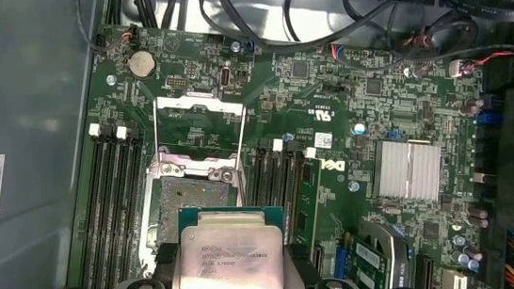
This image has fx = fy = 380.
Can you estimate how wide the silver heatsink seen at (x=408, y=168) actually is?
0.046 m
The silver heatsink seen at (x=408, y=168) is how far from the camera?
0.275 m
